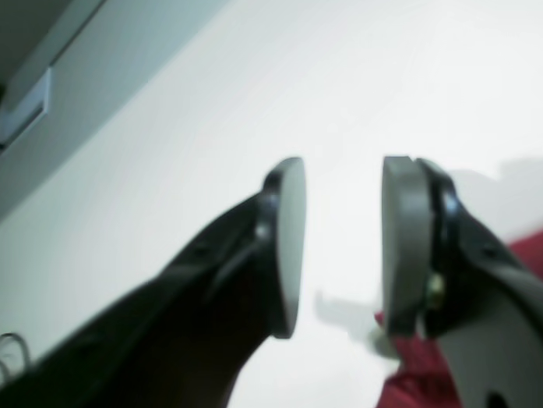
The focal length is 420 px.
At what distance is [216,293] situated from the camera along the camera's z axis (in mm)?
80

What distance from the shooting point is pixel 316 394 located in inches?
8.34

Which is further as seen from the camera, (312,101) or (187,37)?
(187,37)

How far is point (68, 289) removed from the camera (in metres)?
0.43

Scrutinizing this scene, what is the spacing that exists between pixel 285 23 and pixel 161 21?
0.575 feet

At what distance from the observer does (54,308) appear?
0.44 m

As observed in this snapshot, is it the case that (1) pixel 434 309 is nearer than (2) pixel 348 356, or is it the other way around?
(1) pixel 434 309

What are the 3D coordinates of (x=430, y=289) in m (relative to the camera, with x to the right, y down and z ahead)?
(0.034, 0.018, 0.085)

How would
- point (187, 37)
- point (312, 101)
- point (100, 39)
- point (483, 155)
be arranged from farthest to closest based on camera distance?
point (100, 39), point (187, 37), point (312, 101), point (483, 155)

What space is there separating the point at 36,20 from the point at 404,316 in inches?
26.57

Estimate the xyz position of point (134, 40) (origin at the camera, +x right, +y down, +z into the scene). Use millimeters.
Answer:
(-130, -159, 454)

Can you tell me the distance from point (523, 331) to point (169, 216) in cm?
30.1

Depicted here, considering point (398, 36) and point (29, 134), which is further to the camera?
point (29, 134)

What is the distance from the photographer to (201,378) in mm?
78

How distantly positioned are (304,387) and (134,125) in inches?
11.42

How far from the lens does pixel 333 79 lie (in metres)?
0.25

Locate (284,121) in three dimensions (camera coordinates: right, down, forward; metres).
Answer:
(0.010, -0.052, 0.271)

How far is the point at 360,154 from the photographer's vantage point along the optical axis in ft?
0.73

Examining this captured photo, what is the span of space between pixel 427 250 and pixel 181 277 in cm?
4.8

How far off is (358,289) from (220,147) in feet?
0.51

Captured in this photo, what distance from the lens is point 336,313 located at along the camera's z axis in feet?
0.70

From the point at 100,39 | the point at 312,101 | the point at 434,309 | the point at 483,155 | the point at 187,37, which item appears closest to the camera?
the point at 434,309

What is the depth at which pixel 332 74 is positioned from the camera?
250 millimetres
